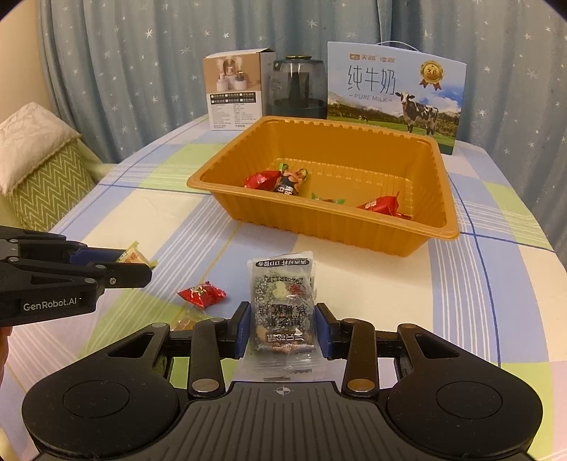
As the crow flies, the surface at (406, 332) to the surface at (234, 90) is 57.5cm.
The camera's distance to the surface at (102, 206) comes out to 36.5cm.
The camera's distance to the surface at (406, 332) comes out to 8.1cm.
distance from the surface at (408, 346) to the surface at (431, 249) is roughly 23.0cm
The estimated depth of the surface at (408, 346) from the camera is 7.2cm.
